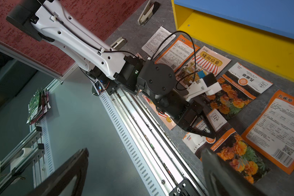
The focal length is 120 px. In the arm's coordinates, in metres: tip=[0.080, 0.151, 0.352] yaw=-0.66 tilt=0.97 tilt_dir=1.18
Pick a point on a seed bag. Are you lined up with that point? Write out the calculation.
Seed bag: at (233, 152)
Where the gripper would land if it went straight down: (182, 153)
Gap right in the image ≈ 0.122 m
Gap up in the image ≈ 0.005 m
Image right, in the arm's axes = (cos(yaw), sin(yaw)) = (cos(-0.66), sin(-0.66)) = (0.790, -0.613)
Image up, in the arm's axes = (-sin(yaw), cos(yaw)) = (0.613, 0.790)
Move = gap right * image right + gap up * image up = 0.122 * (0.790, -0.613) + 0.005 * (0.613, 0.790) = (0.099, -0.071) m
New position = tip + move = (0.080, 0.151) + (0.099, -0.071) = (0.179, 0.080) m
Distance to move = sqrt(0.099^2 + (-0.071)^2) = 0.122 m
Lined up (within 0.02 m)? 0.122 >= 0.02, so no
